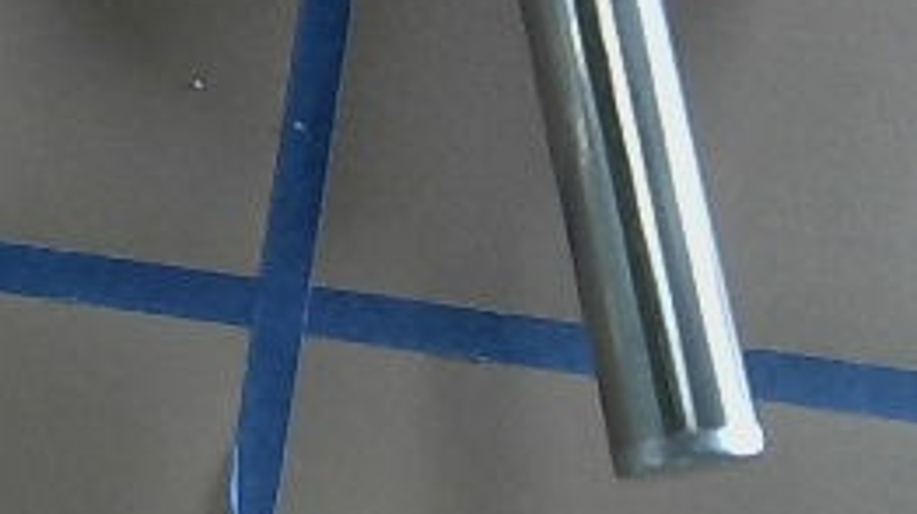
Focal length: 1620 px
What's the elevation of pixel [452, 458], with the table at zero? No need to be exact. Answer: It's 0 inches up.
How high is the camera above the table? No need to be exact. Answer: It's 12 inches up.
